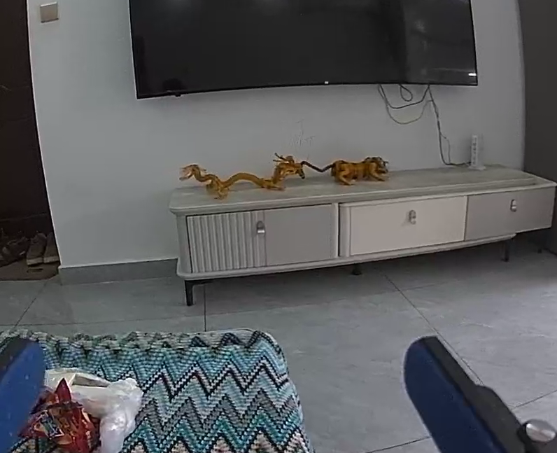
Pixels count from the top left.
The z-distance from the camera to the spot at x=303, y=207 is 5.4 ft.
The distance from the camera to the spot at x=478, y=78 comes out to 6.3 ft.
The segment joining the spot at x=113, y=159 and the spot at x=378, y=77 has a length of 3.9 ft.
